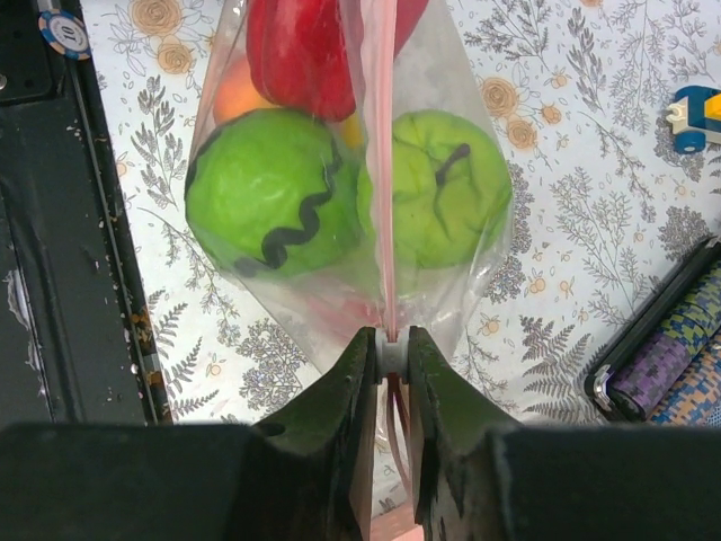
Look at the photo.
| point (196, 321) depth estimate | 389 mm |
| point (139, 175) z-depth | 398 mm |
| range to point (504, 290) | 427 mm |
